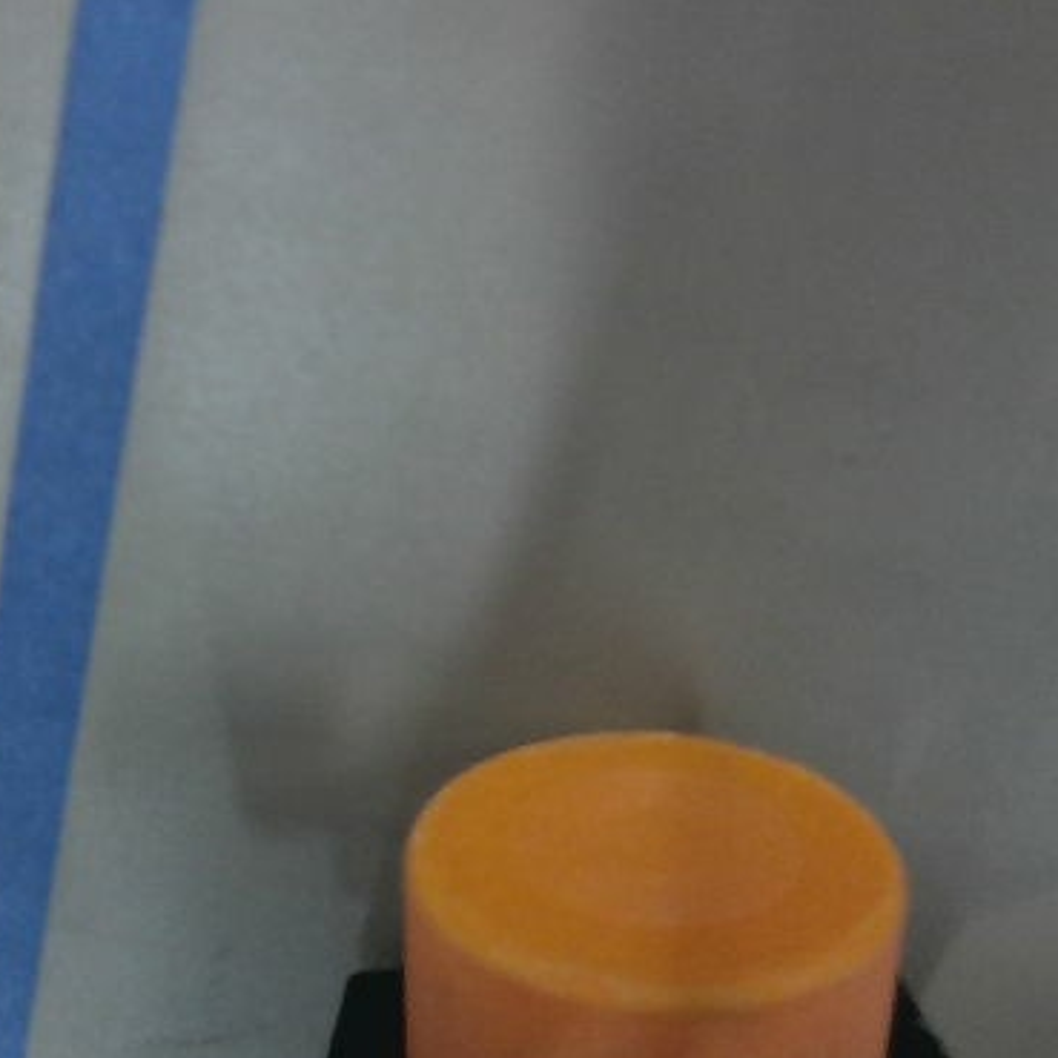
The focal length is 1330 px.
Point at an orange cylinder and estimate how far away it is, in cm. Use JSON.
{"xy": [658, 918], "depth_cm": 11.2}
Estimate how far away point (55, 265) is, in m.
0.125
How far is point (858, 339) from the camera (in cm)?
13.2
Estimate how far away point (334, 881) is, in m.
0.151
